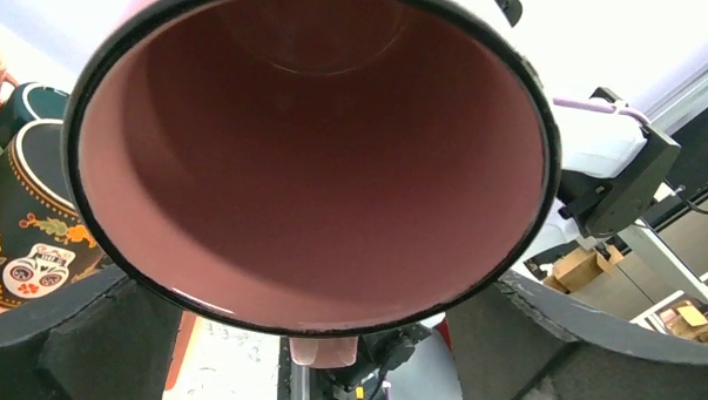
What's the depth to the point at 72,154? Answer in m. Around 0.077m.
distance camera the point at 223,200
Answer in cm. 12.4cm.
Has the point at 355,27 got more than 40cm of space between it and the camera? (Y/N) N
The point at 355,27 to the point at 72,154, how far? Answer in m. Roughly 0.091m in a straight line.
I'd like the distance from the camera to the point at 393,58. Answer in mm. About 144mm from the camera.
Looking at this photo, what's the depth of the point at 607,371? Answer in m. It's roughly 0.065m from the lens.
